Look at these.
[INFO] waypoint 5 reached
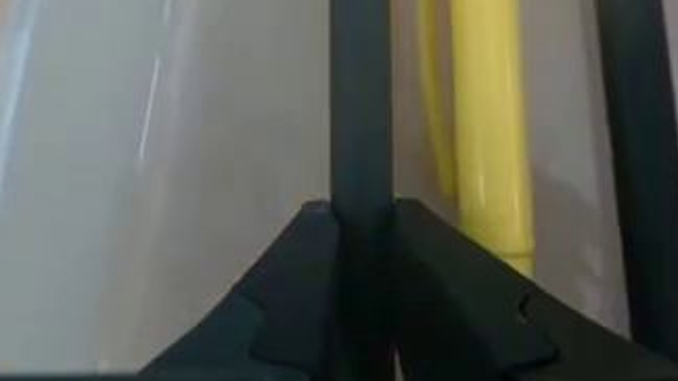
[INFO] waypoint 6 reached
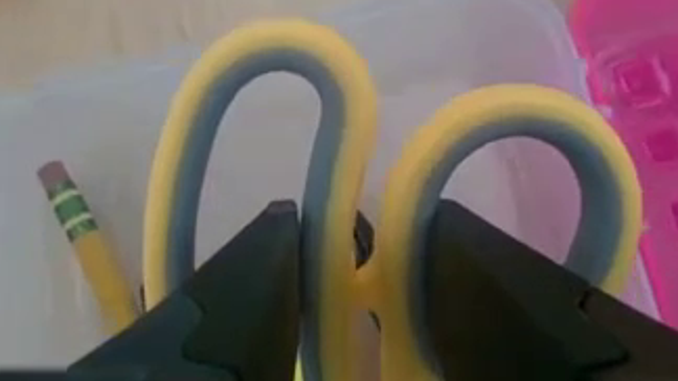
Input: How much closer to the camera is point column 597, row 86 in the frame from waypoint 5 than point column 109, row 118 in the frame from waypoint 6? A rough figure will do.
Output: 6 centimeters
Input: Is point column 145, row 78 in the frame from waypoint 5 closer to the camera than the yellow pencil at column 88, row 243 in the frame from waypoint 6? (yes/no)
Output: yes
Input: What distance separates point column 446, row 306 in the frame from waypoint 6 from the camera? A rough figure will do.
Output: 10 centimeters
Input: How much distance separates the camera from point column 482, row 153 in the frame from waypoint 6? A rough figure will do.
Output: 16 centimeters
